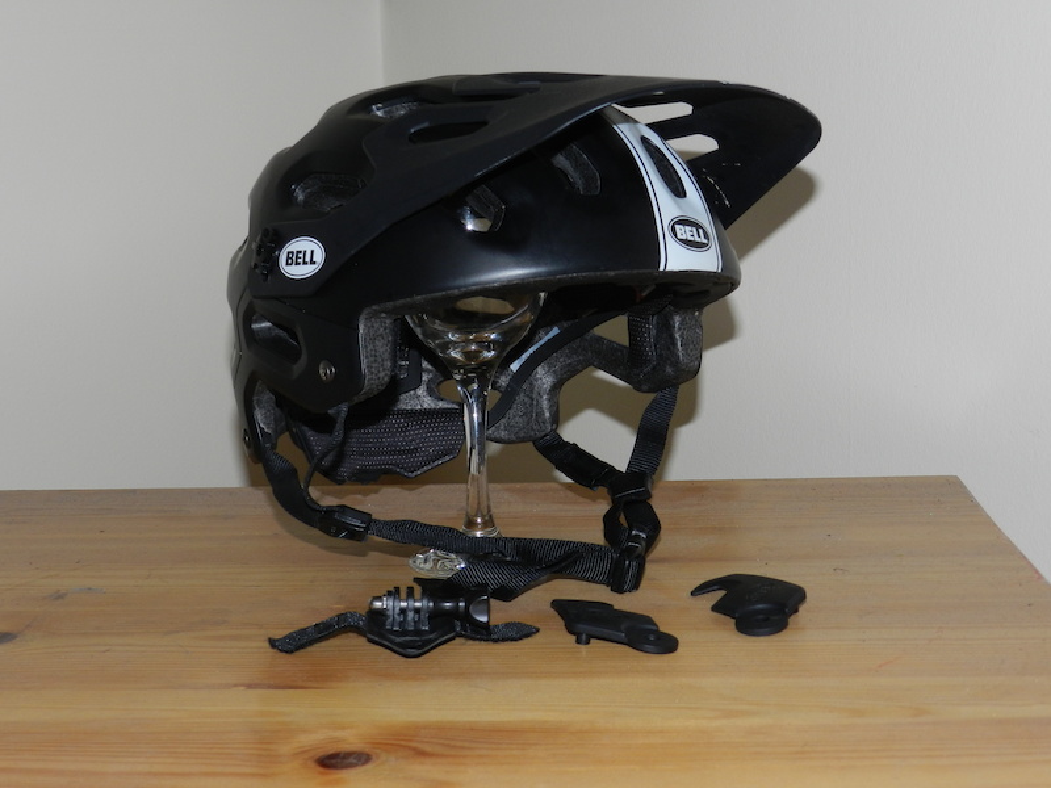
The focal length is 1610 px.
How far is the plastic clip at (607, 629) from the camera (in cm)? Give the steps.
Endpoints: (562, 621), (674, 636)
Physical size ≈ 4.8 cm
Apparent size = √((674 − 562)² + (636 − 621)²) = 113 px
Depth = focal length × physical size / apparent size = 1610 × 4.8 / 113 = 68.4 cm
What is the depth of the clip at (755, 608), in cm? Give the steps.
Endpoints: (690, 591), (799, 609)
Physical size ≈ 4.8 cm
Apparent size = √((799 − 690)² + (609 − 591)²) = 110 px
Depth = focal length × physical size / apparent size = 1610 × 4.8 / 110 = 70.3 cm
